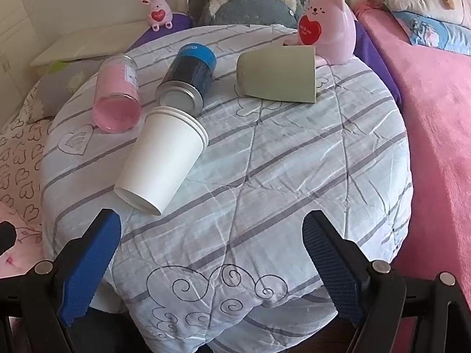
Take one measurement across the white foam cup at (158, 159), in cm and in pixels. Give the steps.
Actual size ≈ 5.9 cm
Edge pixels: (134, 143), (185, 177)
Size in pixels = √((185 - 134)² + (177 - 143)²) = 61 px
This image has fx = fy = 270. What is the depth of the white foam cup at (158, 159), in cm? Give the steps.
Distance = focal length × actual size / size in pixels = 270 × 5.9 / 61 = 26.1 cm
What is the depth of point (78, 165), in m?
0.313
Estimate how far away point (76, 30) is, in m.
1.591
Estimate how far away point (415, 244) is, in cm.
41.1
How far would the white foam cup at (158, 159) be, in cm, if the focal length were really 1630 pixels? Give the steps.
Distance = focal length × actual size / size in pixels = 1630 × 5.9 / 61 = 157.7 cm
